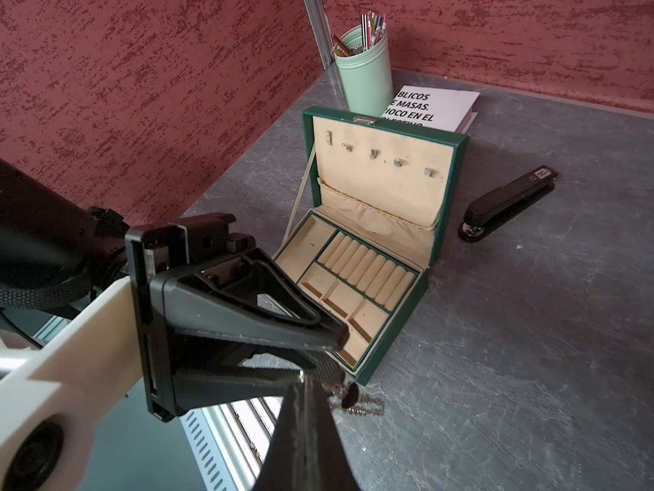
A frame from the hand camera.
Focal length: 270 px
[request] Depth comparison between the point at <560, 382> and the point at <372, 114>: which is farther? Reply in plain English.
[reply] As for the point at <560, 382> and the point at <372, 114>, the farther away is the point at <372, 114>.
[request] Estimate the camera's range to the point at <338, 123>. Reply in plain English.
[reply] In this image, the depth of the point at <338, 123> is roughly 39.8 cm.
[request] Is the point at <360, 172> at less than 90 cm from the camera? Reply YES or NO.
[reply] YES
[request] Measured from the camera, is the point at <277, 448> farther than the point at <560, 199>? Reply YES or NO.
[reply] NO
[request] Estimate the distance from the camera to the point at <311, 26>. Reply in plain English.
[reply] In this image, the depth of the point at <311, 26> is roughly 79.6 cm.
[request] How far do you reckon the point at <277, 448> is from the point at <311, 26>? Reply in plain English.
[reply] Taking depth into account, the point at <277, 448> and the point at <311, 26> are 97.6 cm apart.
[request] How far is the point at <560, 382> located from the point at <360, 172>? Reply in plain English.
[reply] The straight-line distance between the point at <560, 382> and the point at <360, 172> is 34.3 cm.
